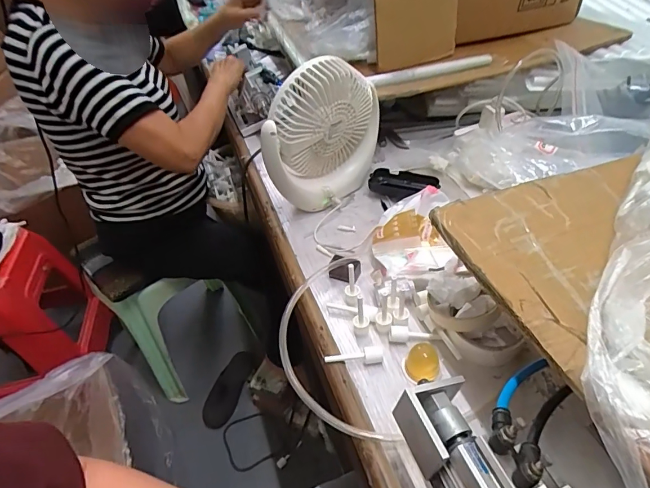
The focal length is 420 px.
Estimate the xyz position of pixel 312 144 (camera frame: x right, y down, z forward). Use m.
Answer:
(-0.017, -0.142, 0.600)

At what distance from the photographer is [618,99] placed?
73.0 cm

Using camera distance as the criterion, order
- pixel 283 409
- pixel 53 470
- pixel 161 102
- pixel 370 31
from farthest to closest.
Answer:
pixel 283 409 > pixel 161 102 > pixel 370 31 > pixel 53 470

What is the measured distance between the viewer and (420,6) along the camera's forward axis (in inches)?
28.13

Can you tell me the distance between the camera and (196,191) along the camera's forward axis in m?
0.972

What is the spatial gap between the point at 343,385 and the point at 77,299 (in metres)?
1.232

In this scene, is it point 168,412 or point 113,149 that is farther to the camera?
point 168,412

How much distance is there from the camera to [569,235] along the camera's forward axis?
1.258 feet

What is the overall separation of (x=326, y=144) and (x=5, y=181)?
1483 mm

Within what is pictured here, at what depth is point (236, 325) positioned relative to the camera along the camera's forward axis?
4.931 ft

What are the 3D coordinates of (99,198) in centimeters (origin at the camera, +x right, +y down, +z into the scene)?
(-45.6, -9.3, 87.3)

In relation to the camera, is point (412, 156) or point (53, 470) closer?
point (53, 470)

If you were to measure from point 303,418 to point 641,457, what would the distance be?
99.9cm

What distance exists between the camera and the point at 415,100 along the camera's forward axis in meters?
0.869

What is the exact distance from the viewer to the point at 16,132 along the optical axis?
1.637 meters

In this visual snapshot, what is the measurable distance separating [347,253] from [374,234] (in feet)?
0.156

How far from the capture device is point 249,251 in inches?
38.91

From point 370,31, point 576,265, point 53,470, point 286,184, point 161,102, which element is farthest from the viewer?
point 161,102

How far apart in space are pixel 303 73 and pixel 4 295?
92.9 cm

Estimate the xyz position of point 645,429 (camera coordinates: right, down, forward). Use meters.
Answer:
(0.180, 0.104, 0.224)

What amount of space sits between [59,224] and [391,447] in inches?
44.65

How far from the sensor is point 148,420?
85.7cm

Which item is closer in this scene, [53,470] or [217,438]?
[53,470]
